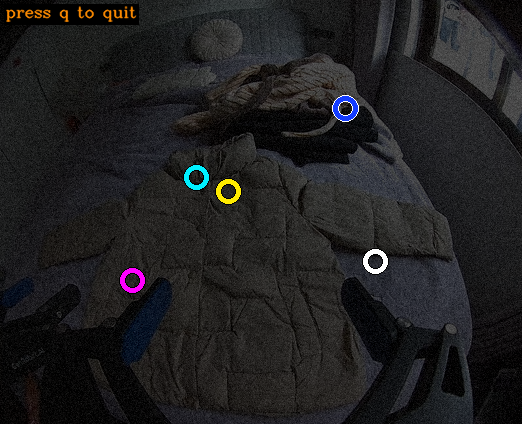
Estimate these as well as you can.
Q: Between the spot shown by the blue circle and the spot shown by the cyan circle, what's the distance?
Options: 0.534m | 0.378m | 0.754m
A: 0.534m
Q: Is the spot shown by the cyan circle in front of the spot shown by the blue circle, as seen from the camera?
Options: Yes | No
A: Yes
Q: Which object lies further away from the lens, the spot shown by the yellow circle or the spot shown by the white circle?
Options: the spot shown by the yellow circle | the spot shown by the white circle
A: the spot shown by the yellow circle
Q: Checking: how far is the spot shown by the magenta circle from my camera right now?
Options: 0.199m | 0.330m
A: 0.330m
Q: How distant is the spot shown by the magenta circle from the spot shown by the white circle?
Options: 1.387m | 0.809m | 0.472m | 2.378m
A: 0.472m
